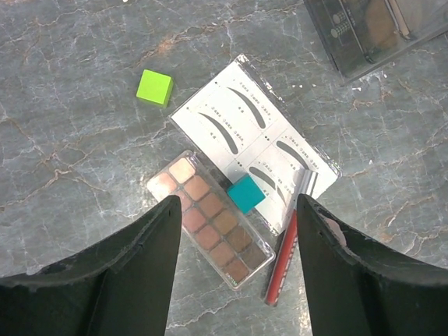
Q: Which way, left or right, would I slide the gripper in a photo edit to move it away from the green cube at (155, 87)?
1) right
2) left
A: 1)
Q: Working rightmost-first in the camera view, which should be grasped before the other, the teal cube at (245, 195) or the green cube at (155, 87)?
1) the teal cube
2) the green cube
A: 1)
